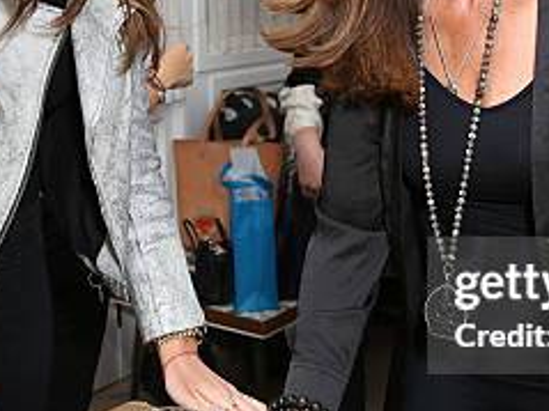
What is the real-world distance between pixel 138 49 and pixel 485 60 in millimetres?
495

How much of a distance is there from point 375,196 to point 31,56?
511 mm

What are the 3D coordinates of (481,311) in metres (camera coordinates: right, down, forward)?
(0.29, 0.15, 1.52)

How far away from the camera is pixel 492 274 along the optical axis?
1494mm

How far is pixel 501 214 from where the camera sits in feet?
4.80

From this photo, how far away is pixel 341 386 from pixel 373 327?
10.1 ft

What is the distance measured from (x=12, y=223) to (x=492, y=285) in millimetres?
659

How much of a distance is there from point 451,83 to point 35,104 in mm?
559

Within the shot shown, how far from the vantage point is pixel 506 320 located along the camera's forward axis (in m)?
1.51

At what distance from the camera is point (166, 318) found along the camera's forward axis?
4.90ft

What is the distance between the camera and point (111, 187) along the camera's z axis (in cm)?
150

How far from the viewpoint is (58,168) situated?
1.54m

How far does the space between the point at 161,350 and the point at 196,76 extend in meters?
2.85

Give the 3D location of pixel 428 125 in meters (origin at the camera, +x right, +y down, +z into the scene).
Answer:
(0.21, -0.11, 1.47)

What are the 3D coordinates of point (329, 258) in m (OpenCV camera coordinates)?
(0.08, 0.07, 1.53)

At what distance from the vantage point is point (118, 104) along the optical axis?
1522 millimetres

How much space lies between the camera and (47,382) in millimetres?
1598

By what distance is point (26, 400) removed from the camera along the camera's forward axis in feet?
5.18
